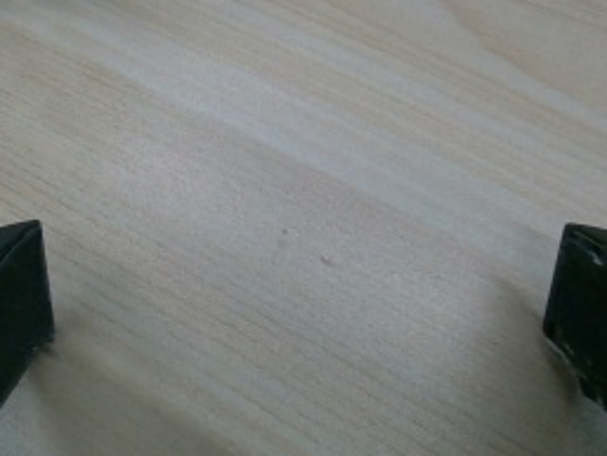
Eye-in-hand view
Hey, which is nearer the camera, pixel <478, 268> or pixel <225, 43>? Looks like pixel <478, 268>.
Hey, which is nearer the camera, pixel <31, 324> or pixel <532, 365>? Looks like pixel <31, 324>.
How much distance lies between pixel <478, 268> and pixel <31, 324>, point to point? A rough figure will do. Straight line: 11 cm.
does pixel <388, 76> exceed 30 cm in distance from the camera
Answer yes or no. no
How much distance separates the camera from pixel <201, 62>? A rough figure will do. I'd say 16 cm.
I want to know how far pixel <168, 10> is from the camera. A rough figure will do. I'd say 17 cm.
